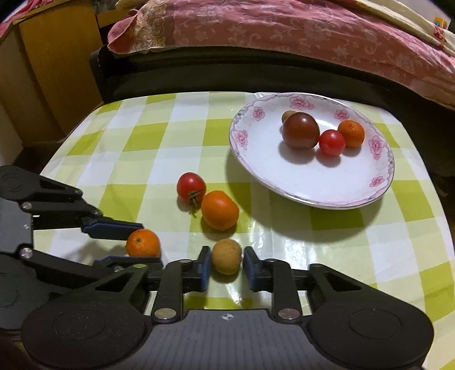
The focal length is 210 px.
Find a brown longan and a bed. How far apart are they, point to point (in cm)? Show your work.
Brown longan: at (227, 259), depth ~ 13.6 cm
Bed: at (284, 34), depth ~ 23.1 cm
Gap across the image ~ 29.6 cm
Depth gap = 23.1 - 13.6 = 9.5 cm
Distance = sqrt(gap across the image**2 + depth gap**2) = sqrt(29.6**2 + 9.5**2) = 31.1 cm
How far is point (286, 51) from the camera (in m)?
0.25
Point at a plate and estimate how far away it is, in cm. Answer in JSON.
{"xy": [312, 175], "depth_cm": 20.2}
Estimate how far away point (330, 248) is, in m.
0.16
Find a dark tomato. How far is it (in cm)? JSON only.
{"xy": [301, 134], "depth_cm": 19.7}
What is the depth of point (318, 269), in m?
0.09
